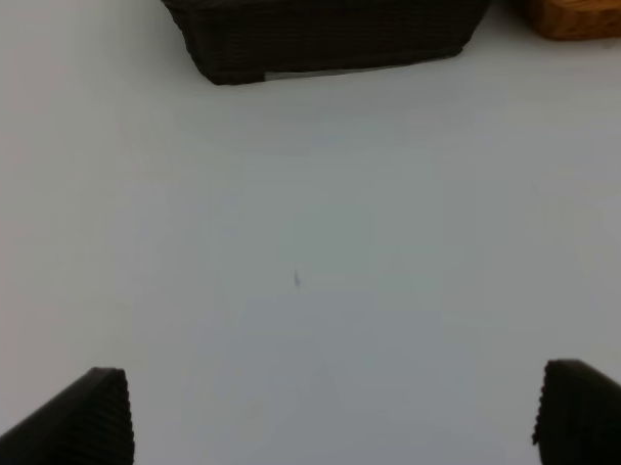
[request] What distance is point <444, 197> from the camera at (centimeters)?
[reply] It's roughly 46.7 centimeters from the lens.
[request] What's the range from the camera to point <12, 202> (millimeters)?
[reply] Roughly 442 millimeters from the viewpoint.
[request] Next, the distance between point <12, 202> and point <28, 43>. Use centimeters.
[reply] 17.7 centimeters
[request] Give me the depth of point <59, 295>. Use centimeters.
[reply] Around 40.2 centimeters.
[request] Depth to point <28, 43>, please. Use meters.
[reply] I'd estimate 0.542 meters.
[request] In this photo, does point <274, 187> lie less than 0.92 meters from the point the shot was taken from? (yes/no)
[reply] Yes.
